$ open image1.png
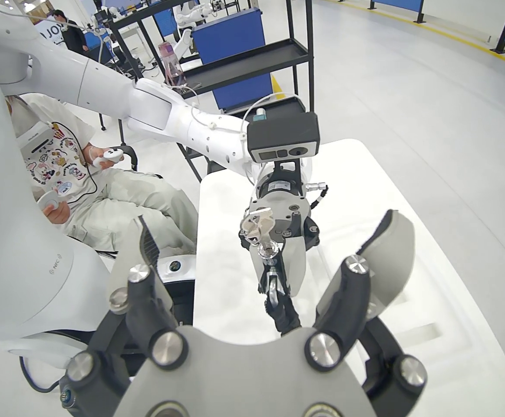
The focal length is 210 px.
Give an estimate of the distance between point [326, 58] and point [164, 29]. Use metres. 3.17 m
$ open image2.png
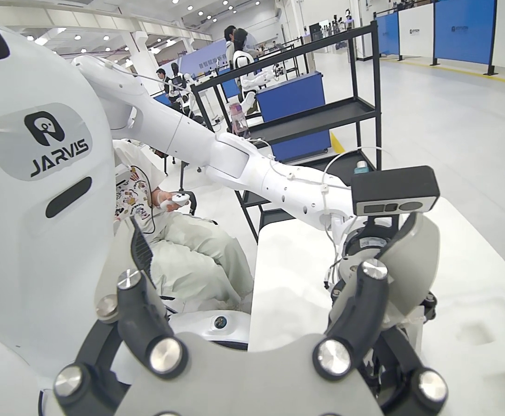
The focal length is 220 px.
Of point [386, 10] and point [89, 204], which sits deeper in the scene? point [386, 10]
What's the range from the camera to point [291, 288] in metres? 0.58 m
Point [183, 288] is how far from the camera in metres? 0.87 m
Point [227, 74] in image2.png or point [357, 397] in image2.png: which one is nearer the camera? point [357, 397] in image2.png
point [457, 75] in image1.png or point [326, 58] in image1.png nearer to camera point [457, 75] in image1.png
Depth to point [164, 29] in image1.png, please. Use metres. 3.48 m
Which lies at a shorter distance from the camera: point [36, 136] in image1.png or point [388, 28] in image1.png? point [36, 136] in image1.png
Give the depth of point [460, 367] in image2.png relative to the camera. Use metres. 0.32 m
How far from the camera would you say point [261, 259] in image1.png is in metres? 0.19 m
